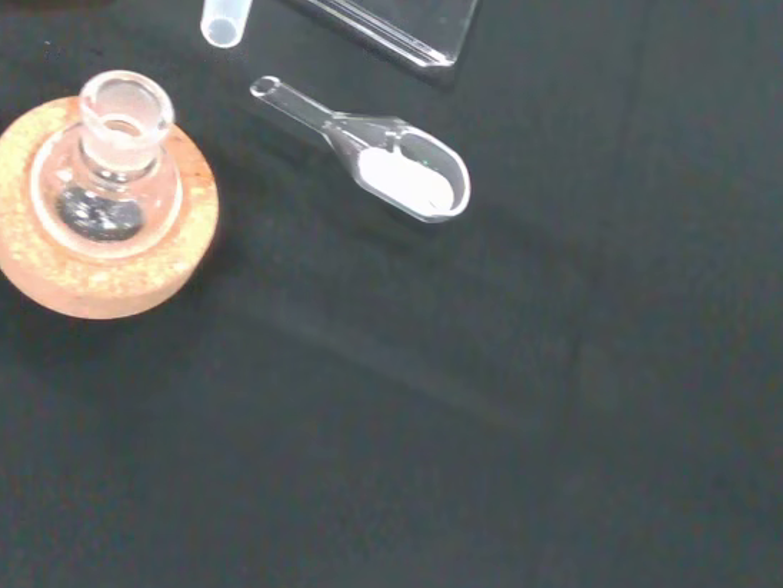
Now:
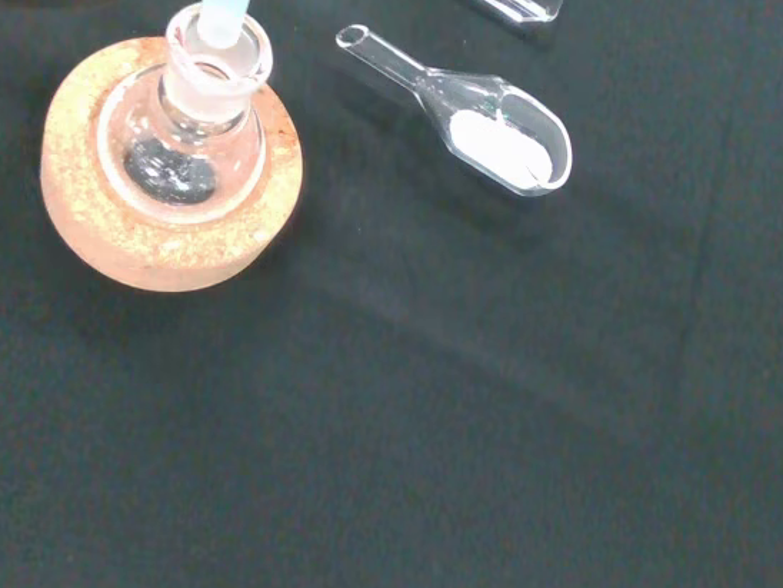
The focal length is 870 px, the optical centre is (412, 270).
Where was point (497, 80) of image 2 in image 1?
[397, 121]
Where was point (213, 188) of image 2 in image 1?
[138, 225]
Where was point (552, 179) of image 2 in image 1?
[453, 207]
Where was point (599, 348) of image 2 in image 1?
[499, 356]
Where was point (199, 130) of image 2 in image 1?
[120, 177]
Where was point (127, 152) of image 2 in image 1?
[57, 198]
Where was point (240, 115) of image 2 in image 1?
[151, 164]
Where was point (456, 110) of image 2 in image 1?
[363, 148]
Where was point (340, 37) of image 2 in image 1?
[254, 88]
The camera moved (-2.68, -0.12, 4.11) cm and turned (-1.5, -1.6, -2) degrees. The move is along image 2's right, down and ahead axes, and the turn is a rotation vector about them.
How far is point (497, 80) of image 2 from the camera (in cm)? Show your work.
In image 1: (397, 121)
Lens distortion: small
With the camera's turn undone = (397, 121) rotated by (1.5, 1.6, 2) degrees = (427, 97)
Parallax in x = 427 - 497 = -70 px
Pixels from centre = 427 - 412 = 15 px
Depth = (focal length * move right - pixels from centre * move ahead) / parallax = (870 * (-2.68) - 15 * 4.11) / (-70) = (-2331.6 - 61.65) / (-70) = -2393.25 / (-70) = 34.2 cm
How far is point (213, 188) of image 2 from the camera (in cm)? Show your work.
In image 1: (138, 225)
Lens distortion: small
With the camera's turn undone = (138, 225) rotated by (1.5, 1.6, 2) degrees = (166, 194)
Parallax in x = 166 - 213 = -47 px
Pixels from centre = 166 - 412 = -246 px
Depth = (focal length * move right - pixels from centre * move ahead) / parallax = (870 * (-2.68) - (-246) * 4.11) / (-47) = (-2331.6 - (-1011.06)) / (-47) = -1320.54 / (-47) = 28.1 cm
